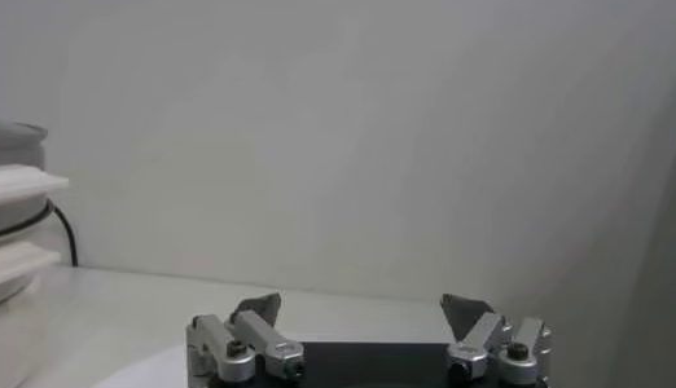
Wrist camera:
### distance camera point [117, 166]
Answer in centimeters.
61.6

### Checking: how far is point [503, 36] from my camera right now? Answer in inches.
21.7

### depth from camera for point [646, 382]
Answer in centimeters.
62.2

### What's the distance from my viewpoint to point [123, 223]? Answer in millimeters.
629

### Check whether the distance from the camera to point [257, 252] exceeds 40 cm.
Yep

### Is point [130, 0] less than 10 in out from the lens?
Nope

